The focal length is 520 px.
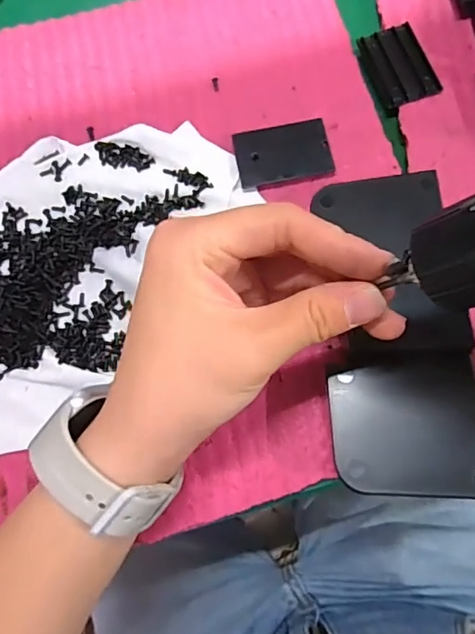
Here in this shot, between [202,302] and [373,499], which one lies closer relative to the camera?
[202,302]

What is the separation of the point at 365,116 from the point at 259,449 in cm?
20.4

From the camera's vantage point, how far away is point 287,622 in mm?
434

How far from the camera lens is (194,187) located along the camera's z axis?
11.83 inches

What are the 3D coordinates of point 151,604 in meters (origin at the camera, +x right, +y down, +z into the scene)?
(-0.073, 0.250, 0.485)

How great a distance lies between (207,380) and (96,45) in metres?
0.263

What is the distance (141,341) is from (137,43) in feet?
0.776

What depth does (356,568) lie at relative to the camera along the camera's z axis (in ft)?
1.443

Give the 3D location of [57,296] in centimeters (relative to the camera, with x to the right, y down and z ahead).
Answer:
(-9.9, -1.2, 29.6)

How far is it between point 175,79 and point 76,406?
21.7 cm

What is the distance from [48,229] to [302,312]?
18.0cm

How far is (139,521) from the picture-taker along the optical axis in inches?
8.43

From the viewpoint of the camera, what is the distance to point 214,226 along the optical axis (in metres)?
0.186

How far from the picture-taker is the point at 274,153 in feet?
0.982

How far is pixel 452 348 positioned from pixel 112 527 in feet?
0.548

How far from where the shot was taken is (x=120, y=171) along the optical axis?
310 mm

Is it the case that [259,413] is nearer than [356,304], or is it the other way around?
[356,304]

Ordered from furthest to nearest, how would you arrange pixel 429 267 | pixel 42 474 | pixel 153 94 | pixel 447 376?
1. pixel 153 94
2. pixel 447 376
3. pixel 42 474
4. pixel 429 267

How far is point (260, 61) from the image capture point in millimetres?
321

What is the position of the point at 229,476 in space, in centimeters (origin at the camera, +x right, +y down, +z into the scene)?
(-0.3, 8.0, 27.1)

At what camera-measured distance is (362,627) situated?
0.393 m

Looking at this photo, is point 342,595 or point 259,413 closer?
point 259,413

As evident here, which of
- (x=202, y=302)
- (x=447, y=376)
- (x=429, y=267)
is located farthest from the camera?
(x=447, y=376)
